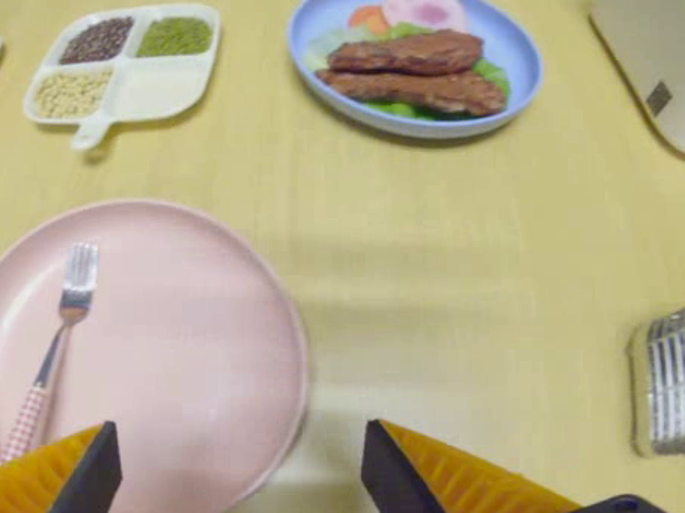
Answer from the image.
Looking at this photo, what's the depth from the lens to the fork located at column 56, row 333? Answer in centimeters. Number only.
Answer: 26
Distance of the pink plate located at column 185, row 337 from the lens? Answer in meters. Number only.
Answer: 0.27
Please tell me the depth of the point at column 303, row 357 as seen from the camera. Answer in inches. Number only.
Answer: 10
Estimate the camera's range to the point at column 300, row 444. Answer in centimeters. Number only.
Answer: 25
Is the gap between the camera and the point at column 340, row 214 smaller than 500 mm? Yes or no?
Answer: yes
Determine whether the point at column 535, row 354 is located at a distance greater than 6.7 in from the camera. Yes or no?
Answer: yes
